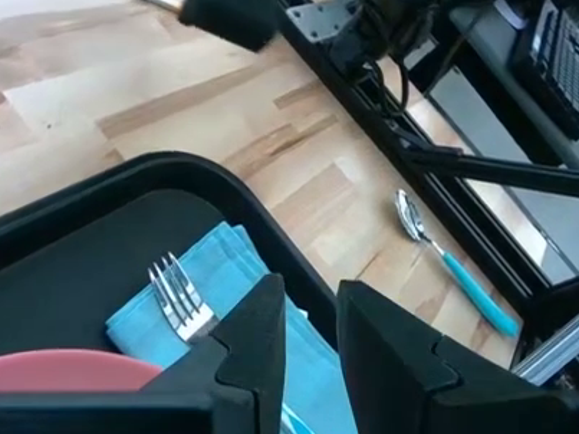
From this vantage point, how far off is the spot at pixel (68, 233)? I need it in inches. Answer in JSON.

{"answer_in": 11.3}

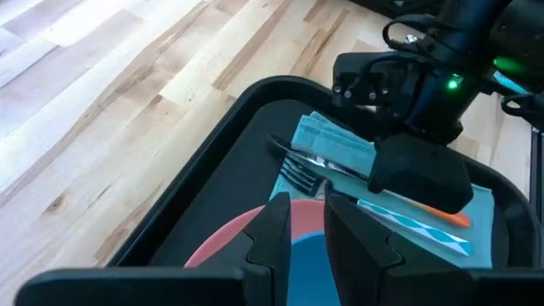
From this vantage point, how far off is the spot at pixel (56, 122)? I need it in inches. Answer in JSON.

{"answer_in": 12.9}

